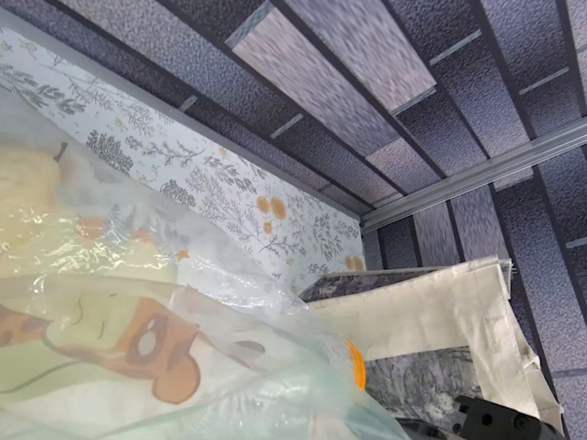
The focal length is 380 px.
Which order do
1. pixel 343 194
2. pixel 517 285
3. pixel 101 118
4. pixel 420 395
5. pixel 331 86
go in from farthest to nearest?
pixel 343 194 > pixel 517 285 > pixel 331 86 > pixel 420 395 > pixel 101 118

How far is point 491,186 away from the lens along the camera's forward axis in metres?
0.84

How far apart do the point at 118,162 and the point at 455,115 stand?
55.9 centimetres

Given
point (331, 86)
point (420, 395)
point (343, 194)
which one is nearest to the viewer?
point (420, 395)

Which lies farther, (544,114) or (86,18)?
(544,114)

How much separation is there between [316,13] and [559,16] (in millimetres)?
333

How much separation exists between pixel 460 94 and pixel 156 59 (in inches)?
18.60

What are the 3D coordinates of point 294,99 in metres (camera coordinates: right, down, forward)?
(0.001, -0.174, 0.623)

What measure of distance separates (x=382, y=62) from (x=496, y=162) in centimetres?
39.5

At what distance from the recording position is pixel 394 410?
532mm

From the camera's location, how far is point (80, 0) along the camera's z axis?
0.45 metres

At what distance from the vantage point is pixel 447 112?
0.69 m

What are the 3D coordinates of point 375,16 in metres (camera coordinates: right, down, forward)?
(0.104, -0.241, 0.516)

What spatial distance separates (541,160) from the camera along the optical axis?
78.3 centimetres

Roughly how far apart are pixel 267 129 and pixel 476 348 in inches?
17.59

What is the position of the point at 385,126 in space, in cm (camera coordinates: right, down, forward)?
(16.3, -15.3, 70.6)

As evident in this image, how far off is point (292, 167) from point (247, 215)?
0.20 meters

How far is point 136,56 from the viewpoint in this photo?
20.43 inches

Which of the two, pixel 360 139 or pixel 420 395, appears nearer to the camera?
pixel 420 395

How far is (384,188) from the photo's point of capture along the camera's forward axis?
88.9 centimetres

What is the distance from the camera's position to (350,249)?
0.85 m

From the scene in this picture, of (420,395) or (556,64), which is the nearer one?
(420,395)

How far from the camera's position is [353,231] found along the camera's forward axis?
88.6 centimetres
